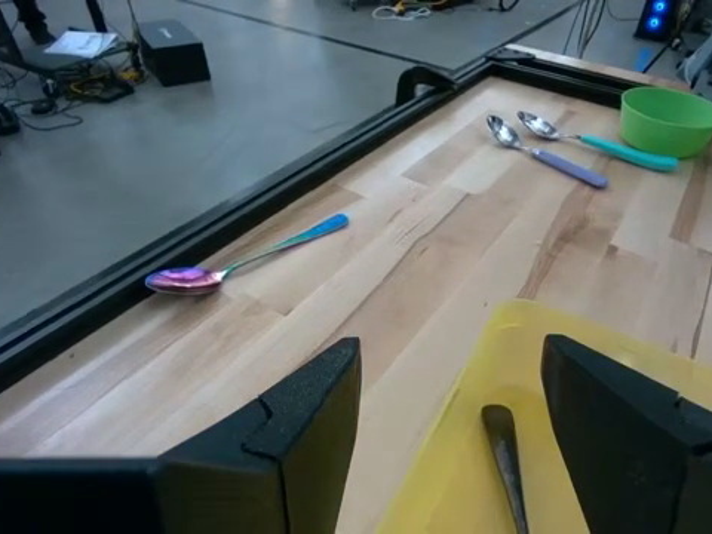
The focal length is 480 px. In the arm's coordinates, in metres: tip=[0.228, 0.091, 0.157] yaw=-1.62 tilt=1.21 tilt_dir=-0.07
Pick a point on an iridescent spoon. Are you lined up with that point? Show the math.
Iridescent spoon: at (184, 281)
Where the gripper would land if lowered vertically: below the image
Gap right in the image ~ -0.172 m
Gap up in the image ~ 0.192 m
Image right, in the arm's axes = (cos(yaw), sin(yaw)) = (cos(-1.62), sin(-1.62)) = (-0.049, -0.999)
Image up, in the arm's axes = (-sin(yaw), cos(yaw)) = (0.999, -0.049)
Move = gap right * image right + gap up * image up = -0.172 * (-0.049, -0.999) + 0.192 * (0.999, -0.049) = (0.200, 0.162) m
Goal = tip + move = (0.228, 0.091) + (0.200, 0.162) = (0.428, 0.253) m
Distance to move = sqrt(0.200**2 + 0.162**2) = 0.257 m
Lined up (within 0.02 m)? 0.257 >= 0.02, so no
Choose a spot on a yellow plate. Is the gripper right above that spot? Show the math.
Yellow plate: at (451, 497)
Where the gripper would land if lowered vertically: below the image
Gap right in the image ~ 0.019 m
Gap up in the image ~ 0.046 m
Image right, in the arm's axes = (cos(yaw), sin(yaw)) = (cos(-1.62), sin(-1.62)) = (-0.049, -0.999)
Image up, in the arm's axes = (-sin(yaw), cos(yaw)) = (0.999, -0.049)
Move = gap right * image right + gap up * image up = 0.019 * (-0.049, -0.999) + 0.046 * (0.999, -0.049) = (0.045, -0.021) m
Goal = tip + move = (0.228, 0.091) + (0.045, -0.021) = (0.273, 0.070) m
Distance to move = sqrt(0.045**2 + (-0.021)**2) = 0.050 m
Lined up (within 0.02 m)? 0.050 >= 0.02, so no
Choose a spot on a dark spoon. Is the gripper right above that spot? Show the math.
Dark spoon: at (497, 414)
Where the gripper would land if lowered vertically: below the image
Gap right in the image ~ 0.050 m
Gap up in the image ~ 0.097 m
Image right, in the arm's axes = (cos(yaw), sin(yaw)) = (cos(-1.62), sin(-1.62)) = (-0.049, -0.999)
Image up, in the arm's axes = (-sin(yaw), cos(yaw)) = (0.999, -0.049)
Move = gap right * image right + gap up * image up = 0.050 * (-0.049, -0.999) + 0.097 * (0.999, -0.049) = (0.094, -0.055) m
Goal = tip + move = (0.228, 0.091) + (0.094, -0.055) = (0.322, 0.036) m
Distance to move = sqrt(0.094**2 + (-0.055)**2) = 0.109 m
Lined up (within 0.02 m)? 0.109 >= 0.02, so no
